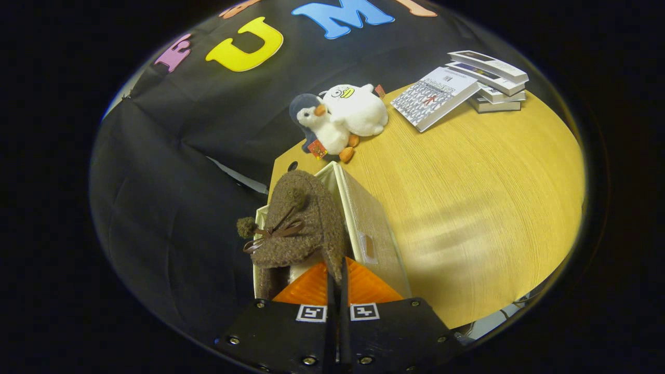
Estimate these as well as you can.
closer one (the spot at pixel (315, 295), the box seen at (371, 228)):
the spot at pixel (315, 295)
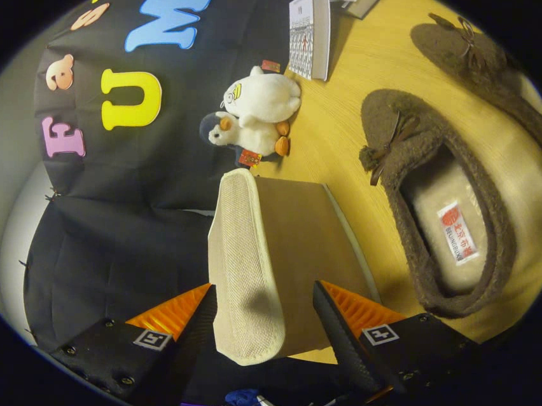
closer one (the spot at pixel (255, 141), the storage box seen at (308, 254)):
the storage box seen at (308, 254)
